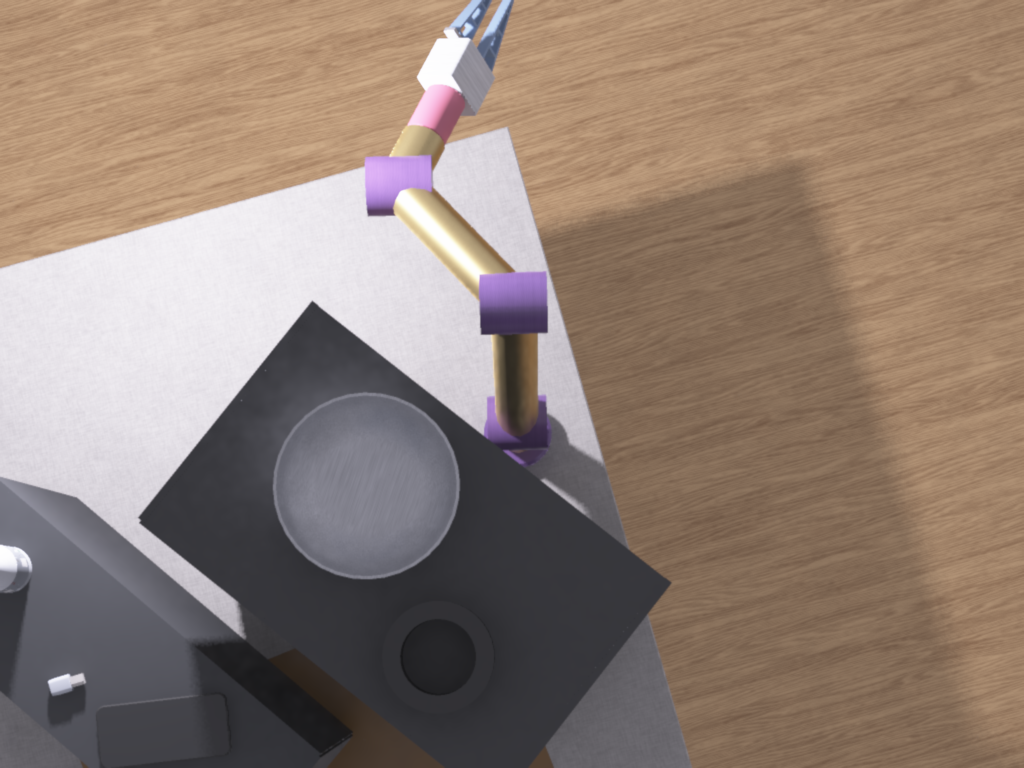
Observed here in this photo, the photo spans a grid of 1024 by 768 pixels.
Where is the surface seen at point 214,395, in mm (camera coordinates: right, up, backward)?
(-400, -15, -3090)

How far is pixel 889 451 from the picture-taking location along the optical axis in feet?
12.66

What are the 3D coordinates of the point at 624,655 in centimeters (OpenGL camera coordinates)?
(14.9, -36.0, -305.2)

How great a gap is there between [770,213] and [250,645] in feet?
4.34

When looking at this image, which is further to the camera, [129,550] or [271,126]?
[271,126]

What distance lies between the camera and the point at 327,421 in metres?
2.35

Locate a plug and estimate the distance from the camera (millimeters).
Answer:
(65, 683), 2555 millimeters

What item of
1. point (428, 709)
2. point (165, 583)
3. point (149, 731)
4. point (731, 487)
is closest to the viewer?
point (428, 709)

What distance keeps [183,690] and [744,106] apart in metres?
1.75

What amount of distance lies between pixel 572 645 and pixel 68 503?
2.812 feet

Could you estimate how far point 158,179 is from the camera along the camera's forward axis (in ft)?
12.83

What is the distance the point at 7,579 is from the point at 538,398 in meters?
0.72

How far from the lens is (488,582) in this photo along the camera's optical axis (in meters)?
2.36

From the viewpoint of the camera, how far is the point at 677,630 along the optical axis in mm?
3829

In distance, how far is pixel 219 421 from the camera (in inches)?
93.46

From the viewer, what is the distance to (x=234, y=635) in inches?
118.34

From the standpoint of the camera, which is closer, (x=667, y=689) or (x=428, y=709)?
(x=428, y=709)

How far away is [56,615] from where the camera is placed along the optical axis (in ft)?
8.45
